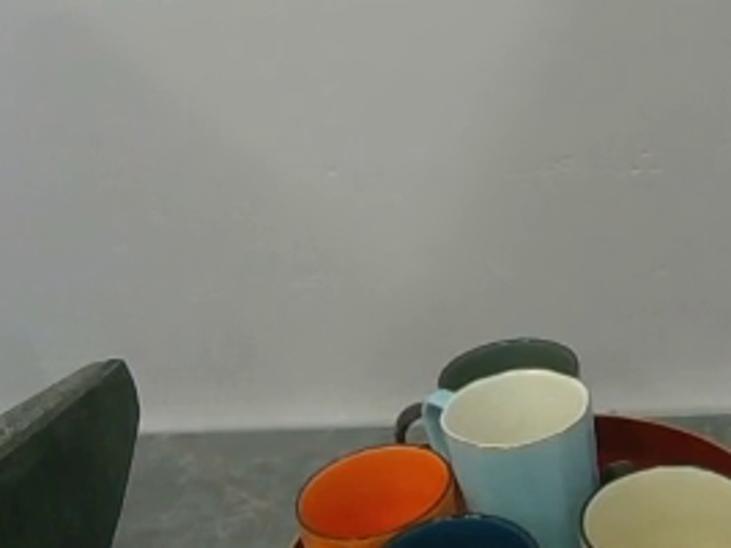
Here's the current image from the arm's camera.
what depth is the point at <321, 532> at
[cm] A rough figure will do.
60 cm

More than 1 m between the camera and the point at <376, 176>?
no

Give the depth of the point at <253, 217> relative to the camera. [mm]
837 mm

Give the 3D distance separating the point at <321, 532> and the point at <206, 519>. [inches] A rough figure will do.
8 in

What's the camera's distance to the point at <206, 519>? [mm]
767 mm

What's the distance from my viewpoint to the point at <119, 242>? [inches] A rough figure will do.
35 in

